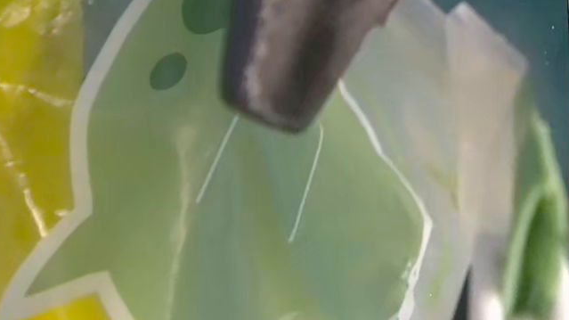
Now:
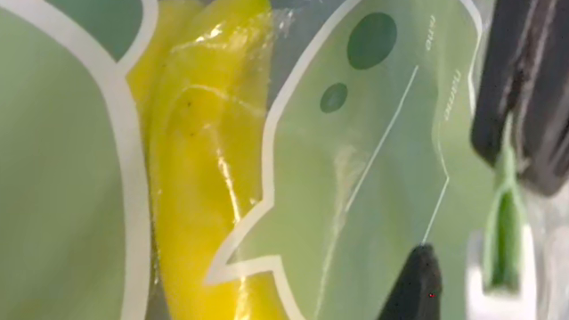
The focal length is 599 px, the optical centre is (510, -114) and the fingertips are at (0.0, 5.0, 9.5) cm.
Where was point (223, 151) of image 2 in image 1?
[15, 155]
